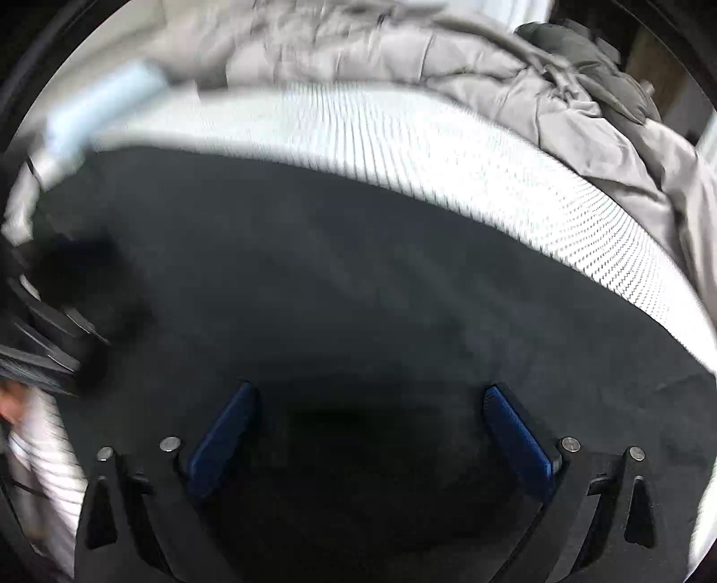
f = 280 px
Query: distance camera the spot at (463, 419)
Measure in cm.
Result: around 11.9 cm
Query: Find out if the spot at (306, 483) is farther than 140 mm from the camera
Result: no
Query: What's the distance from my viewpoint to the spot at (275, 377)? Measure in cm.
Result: around 11.1 cm
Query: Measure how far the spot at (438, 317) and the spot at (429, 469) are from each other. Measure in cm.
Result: around 7.4 cm
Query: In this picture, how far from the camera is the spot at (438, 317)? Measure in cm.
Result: around 13.7 cm
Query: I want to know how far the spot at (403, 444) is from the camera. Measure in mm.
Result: around 113 mm
